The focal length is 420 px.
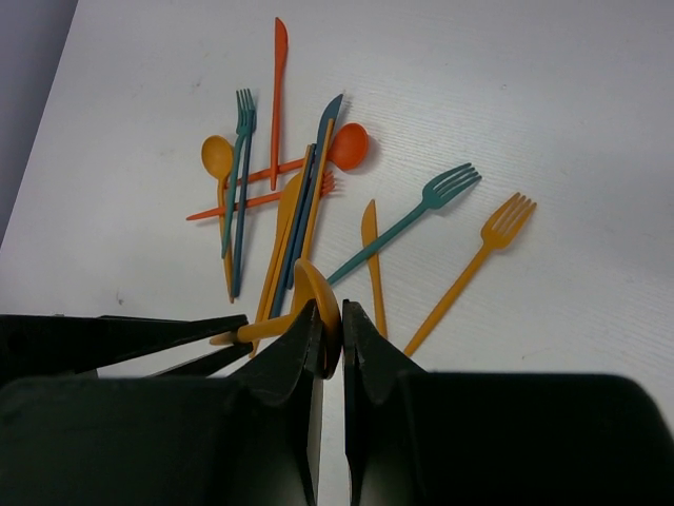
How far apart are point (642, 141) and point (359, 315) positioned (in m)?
0.283

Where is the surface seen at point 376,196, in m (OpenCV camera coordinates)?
(0.039, -0.049, 0.371)

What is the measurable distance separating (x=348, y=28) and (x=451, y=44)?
104mm

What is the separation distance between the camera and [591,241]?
0.973 ft

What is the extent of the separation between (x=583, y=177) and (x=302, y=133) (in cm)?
24.8

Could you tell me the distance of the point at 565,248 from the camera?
0.304 meters

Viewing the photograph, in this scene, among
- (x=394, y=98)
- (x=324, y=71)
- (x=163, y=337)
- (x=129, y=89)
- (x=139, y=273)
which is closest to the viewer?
(x=163, y=337)

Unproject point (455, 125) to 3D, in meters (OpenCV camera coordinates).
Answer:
(0.102, -0.105, 0.346)

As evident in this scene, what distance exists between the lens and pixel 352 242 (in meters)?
0.377

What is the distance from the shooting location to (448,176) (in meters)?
0.335

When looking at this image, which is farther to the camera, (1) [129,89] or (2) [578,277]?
(1) [129,89]

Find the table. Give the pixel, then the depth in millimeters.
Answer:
(590,105), 304 millimeters

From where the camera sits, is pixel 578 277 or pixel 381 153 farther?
pixel 381 153

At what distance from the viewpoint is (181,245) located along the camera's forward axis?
46.8cm

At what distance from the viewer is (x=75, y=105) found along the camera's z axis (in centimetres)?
57.8

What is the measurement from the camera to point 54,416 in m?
0.032

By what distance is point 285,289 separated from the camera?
1.320 ft

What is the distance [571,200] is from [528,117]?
7.3cm
